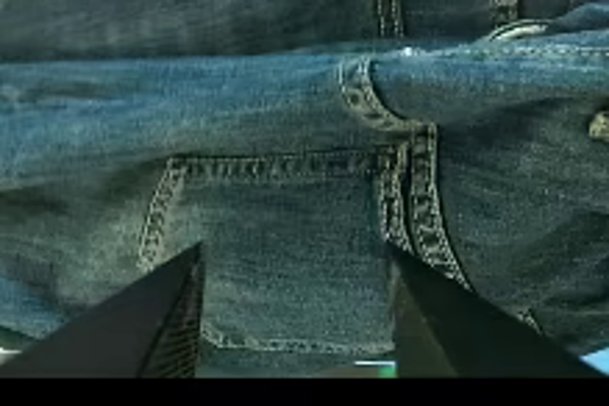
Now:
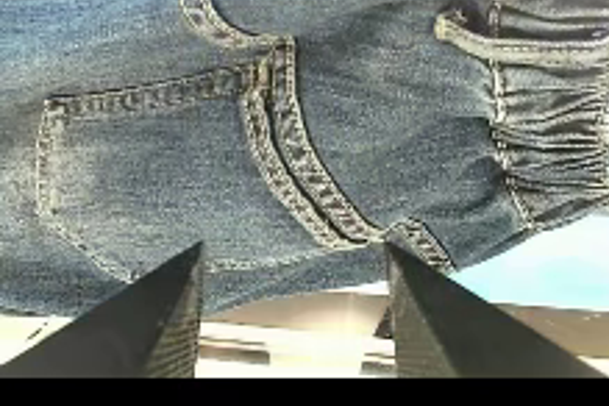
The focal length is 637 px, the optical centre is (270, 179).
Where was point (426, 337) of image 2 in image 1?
on the gripper
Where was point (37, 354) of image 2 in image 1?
on the gripper
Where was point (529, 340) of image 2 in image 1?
on the gripper
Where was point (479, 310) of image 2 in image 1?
on the gripper
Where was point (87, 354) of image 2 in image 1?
on the gripper
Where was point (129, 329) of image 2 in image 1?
on the gripper
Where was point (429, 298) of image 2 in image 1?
on the gripper
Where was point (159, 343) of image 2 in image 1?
on the gripper
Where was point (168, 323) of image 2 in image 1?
on the gripper
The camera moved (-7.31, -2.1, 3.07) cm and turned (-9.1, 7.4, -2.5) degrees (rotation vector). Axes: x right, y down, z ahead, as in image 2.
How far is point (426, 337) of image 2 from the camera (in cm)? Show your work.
Match in image 1: it moves with the camera, so can't triangulate
Estimated depth: about 13.0 cm
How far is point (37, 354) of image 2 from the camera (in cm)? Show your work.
Match in image 1: it moves with the camera, so can't triangulate
Estimated depth: about 10.6 cm
